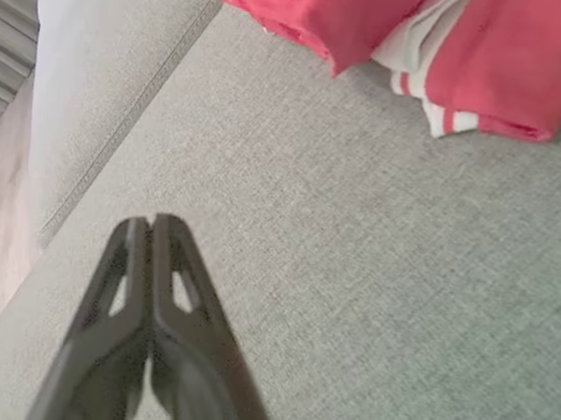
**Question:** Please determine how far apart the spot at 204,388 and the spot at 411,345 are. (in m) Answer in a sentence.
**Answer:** The actual distance between the spot at 204,388 and the spot at 411,345 is close to 0.119m.

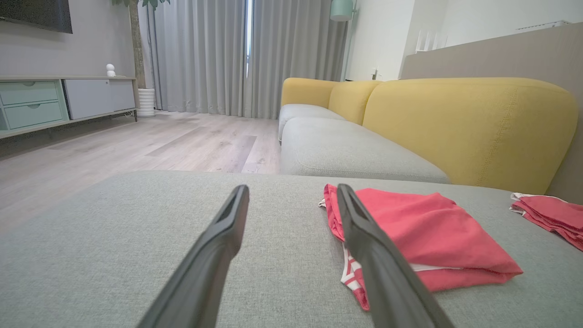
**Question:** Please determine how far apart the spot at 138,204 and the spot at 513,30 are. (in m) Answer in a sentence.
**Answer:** The actual distance between the spot at 138,204 and the spot at 513,30 is close to 1.841m.

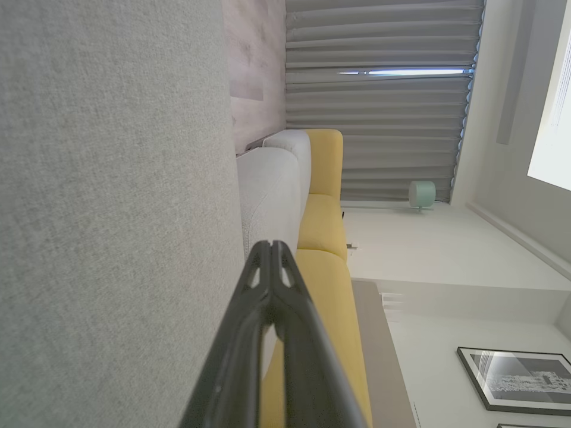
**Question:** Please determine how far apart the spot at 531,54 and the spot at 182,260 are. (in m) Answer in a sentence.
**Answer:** The actual distance between the spot at 531,54 and the spot at 182,260 is close to 3.730m.

